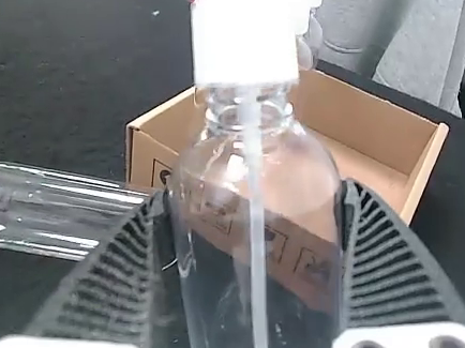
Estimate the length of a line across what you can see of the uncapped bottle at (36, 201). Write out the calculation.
Actual size: about 4.1 cm
Opposite edges: (27, 253), (42, 169)
Size in the image = sqrt((42 - 27)^2 + (253 - 169)^2) = 85 px
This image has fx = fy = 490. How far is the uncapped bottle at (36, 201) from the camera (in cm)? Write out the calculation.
Distance = focal length * actual size / size in the image = 490 * 4.1 / 85 = 23.6 cm
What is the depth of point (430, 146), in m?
0.33
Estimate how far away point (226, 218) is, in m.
0.11
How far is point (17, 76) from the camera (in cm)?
35.4
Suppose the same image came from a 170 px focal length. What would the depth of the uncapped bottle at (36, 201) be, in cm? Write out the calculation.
Distance = focal length * actual size / size in the image = 170 * 4.1 / 85 = 8.2 cm
